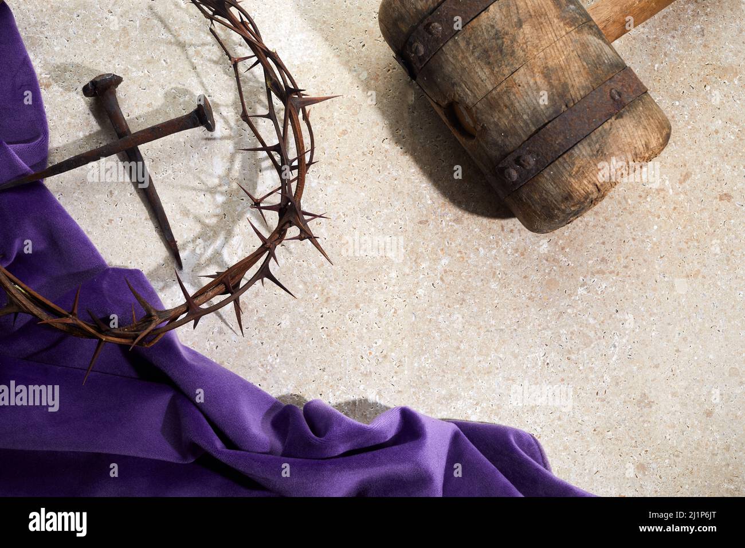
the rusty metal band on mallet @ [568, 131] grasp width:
0.02 m.
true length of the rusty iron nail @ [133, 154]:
0.13 m.
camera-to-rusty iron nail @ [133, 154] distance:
0.57 m.
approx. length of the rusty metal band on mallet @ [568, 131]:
0.10 m.
